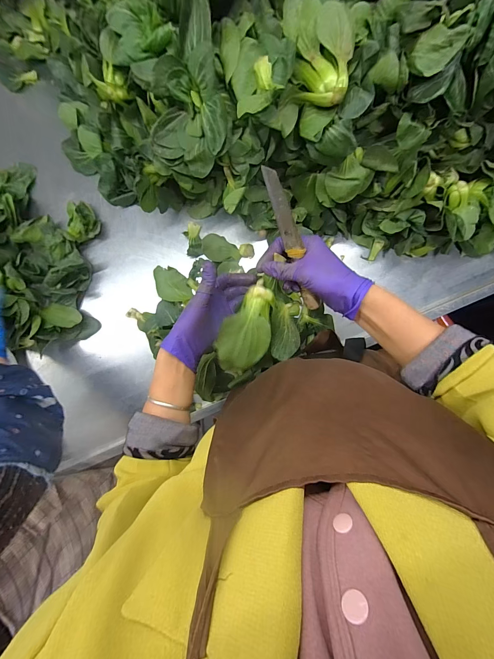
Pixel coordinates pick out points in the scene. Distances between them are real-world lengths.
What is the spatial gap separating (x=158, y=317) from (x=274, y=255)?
0.294 metres

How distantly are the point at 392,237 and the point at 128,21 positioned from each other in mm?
530

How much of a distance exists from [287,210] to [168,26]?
31.6 cm

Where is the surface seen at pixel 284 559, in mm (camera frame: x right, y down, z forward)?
(19, 118, 148)

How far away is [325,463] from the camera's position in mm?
189

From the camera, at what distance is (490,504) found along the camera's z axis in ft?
0.517

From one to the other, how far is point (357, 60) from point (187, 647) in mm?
568

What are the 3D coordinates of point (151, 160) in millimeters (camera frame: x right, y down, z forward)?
(-164, -291, 497)

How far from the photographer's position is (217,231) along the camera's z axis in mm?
603

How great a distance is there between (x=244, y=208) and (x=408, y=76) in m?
0.293

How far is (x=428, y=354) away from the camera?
0.318m

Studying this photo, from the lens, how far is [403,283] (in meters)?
0.560

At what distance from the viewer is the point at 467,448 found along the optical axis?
7.75 inches

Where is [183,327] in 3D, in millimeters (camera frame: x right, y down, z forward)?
(-89, -2, 402)

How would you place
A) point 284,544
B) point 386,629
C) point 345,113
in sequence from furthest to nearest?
1. point 345,113
2. point 284,544
3. point 386,629

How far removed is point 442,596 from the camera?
0.411 ft

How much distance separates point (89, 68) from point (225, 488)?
1.892 ft

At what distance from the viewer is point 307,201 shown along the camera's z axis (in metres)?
0.507

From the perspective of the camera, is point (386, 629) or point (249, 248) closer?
point (386, 629)

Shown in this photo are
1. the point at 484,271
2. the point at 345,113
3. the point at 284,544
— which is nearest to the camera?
the point at 284,544

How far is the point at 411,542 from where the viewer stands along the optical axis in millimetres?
142

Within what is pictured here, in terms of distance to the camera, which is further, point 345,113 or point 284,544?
point 345,113

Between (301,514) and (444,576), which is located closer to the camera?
(444,576)
